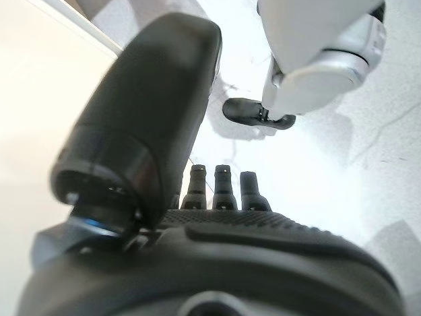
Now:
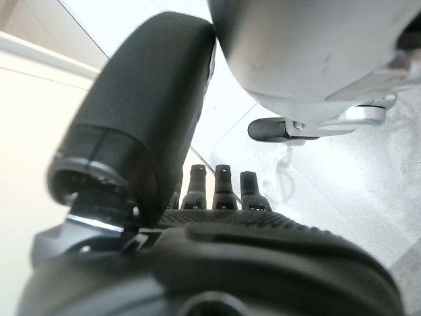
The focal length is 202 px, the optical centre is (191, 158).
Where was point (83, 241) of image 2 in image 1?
moved
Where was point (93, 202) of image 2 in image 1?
on the gripper
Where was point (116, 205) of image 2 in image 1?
on the gripper
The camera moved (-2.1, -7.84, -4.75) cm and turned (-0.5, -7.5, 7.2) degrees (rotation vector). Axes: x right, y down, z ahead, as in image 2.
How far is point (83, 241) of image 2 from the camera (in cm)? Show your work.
Match in image 1: it moved, so can't triangulate
Estimated depth ≈ 5.2 cm
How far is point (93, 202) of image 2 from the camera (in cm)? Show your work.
Match in image 1: it moves with the camera, so can't triangulate
Estimated depth ≈ 5.4 cm
